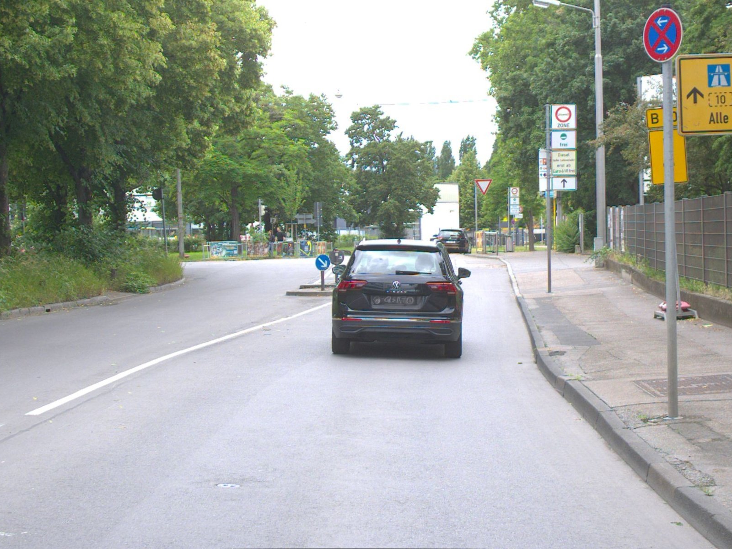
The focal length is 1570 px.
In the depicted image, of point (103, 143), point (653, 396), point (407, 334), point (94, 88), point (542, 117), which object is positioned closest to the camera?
point (653, 396)

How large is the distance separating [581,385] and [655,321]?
11113 millimetres

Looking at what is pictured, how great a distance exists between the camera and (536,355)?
22585mm

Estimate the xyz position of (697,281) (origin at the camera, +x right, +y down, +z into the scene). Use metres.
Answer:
(6.29, 0.13, 29.78)

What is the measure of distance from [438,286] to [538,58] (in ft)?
197

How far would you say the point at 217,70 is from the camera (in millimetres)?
43120

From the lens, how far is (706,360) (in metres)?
18.0

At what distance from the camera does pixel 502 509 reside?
361 inches

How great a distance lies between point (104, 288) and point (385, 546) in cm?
2993

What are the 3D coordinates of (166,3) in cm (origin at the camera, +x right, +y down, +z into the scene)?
(-494, -666, 3877)

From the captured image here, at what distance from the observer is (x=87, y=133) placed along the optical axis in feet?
143

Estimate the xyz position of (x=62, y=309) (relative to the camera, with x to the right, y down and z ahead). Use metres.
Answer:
(-6.48, 0.75, 33.46)

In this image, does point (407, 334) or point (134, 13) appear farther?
point (134, 13)

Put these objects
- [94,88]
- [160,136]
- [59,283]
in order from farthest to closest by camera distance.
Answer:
[160,136] > [94,88] > [59,283]

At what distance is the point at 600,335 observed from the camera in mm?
23626

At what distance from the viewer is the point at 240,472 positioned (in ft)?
34.2

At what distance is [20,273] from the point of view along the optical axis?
32.3 metres

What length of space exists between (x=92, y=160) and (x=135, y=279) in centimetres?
1050

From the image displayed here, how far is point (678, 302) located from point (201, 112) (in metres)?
23.8

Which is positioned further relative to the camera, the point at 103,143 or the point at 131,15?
the point at 103,143

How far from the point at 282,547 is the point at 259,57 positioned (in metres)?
39.0

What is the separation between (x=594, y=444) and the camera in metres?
12.5

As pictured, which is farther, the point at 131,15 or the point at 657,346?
the point at 131,15
